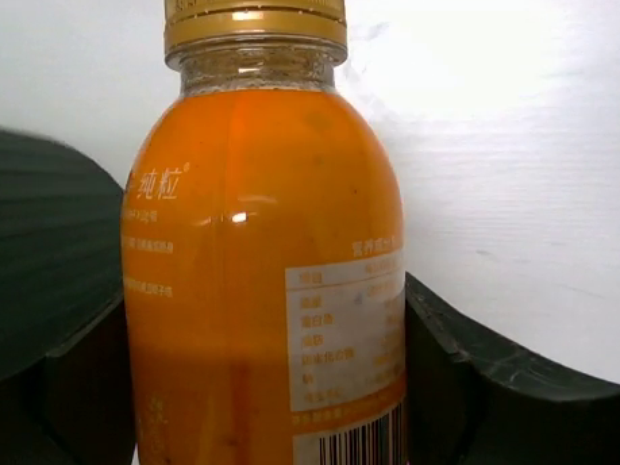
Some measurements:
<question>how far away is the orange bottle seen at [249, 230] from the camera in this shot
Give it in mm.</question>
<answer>88 mm</answer>
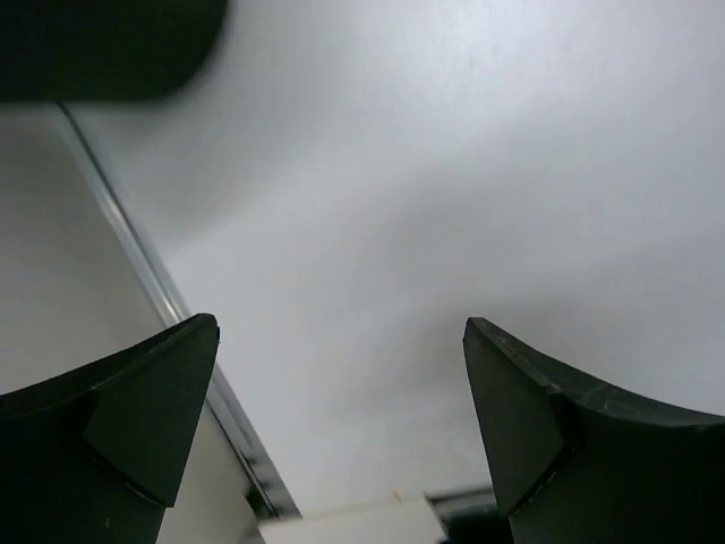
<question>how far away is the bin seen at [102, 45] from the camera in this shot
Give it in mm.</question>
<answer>222 mm</answer>
